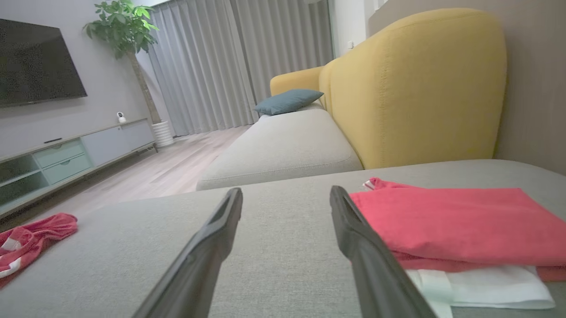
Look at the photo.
Looking through the camera, the folded red garment near (451,225) is about two hundred seventeen millimetres away.
The surface at (198,87) is at a depth of three thousand seven hundred seventy-six millimetres.
The z-distance from the camera to the surface at (247,62) is three thousand five hundred sixty-six millimetres.
Measured in 3D, the distance from the surface at (67,182) to the folded red garment near (451,225) is two thousand seven hundred six millimetres.
From the viewpoint of this photo, the surface at (326,208) is three hundred thirty-nine millimetres away.
The distance from the camera to the surface at (472,209) is two hundred thirty-four millimetres.
